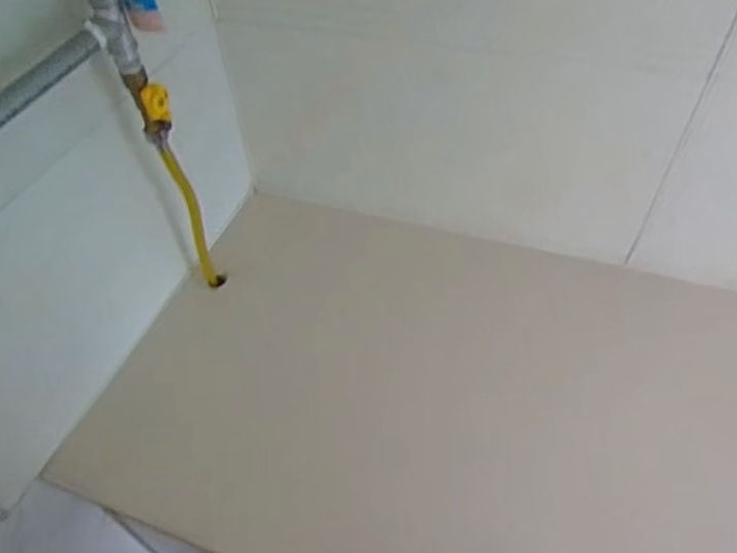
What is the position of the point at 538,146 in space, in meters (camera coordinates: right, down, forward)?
(0.232, -0.178, 0.811)

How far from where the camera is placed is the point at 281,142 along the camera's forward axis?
36.00 inches

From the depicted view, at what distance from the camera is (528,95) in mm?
778

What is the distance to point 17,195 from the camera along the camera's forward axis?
69.6cm

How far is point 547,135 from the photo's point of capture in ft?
2.615

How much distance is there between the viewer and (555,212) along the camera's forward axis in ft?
2.807

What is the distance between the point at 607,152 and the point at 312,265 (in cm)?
45.0

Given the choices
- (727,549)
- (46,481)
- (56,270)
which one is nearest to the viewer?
(727,549)

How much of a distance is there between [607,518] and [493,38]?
58.6 cm

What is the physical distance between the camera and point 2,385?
650mm

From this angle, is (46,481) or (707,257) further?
(707,257)

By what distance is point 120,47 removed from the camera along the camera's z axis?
0.551 m

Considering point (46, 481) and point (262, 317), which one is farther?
point (262, 317)

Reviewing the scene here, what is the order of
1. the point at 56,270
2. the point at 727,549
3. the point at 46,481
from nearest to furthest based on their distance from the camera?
1. the point at 727,549
2. the point at 46,481
3. the point at 56,270

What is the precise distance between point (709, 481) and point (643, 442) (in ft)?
0.229

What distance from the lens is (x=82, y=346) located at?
2.562ft

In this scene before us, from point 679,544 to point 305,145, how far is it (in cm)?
70.4

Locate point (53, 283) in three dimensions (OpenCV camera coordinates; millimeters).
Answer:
(-411, 9, 743)

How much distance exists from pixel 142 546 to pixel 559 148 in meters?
0.900

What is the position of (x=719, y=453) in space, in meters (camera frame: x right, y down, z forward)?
(0.375, 0.189, 0.645)

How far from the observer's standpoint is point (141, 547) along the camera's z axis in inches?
37.47

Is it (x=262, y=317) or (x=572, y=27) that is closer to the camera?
(x=572, y=27)

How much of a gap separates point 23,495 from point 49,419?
93 mm
